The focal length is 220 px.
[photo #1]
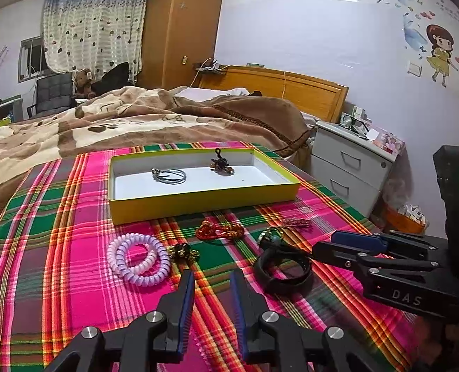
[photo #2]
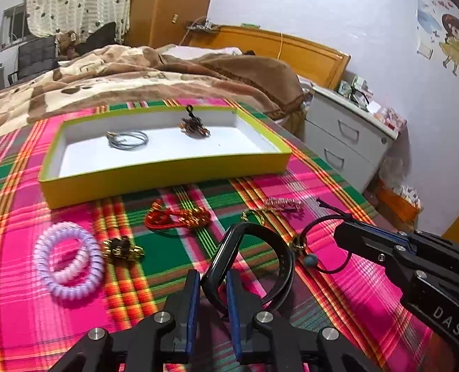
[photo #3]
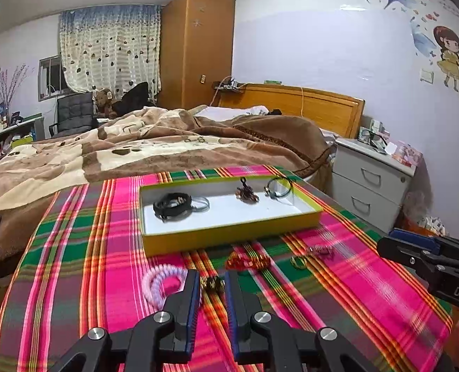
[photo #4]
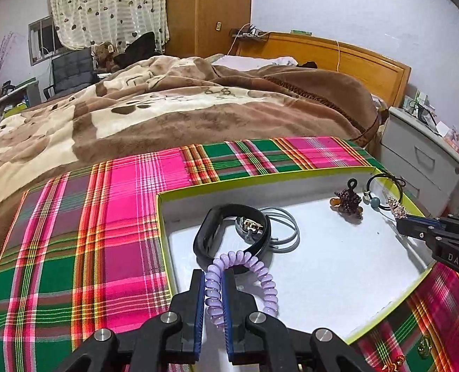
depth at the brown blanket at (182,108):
60.2 cm
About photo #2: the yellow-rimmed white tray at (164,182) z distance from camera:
20.2 cm
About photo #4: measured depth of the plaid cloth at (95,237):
16.4 cm
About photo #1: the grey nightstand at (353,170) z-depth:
85.5 cm
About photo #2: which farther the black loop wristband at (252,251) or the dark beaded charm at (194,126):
the dark beaded charm
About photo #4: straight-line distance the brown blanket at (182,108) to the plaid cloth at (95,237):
51.9 cm
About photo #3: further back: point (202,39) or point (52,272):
point (202,39)
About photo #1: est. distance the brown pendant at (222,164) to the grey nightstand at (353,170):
74.1 cm
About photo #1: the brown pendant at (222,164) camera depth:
38.0 cm
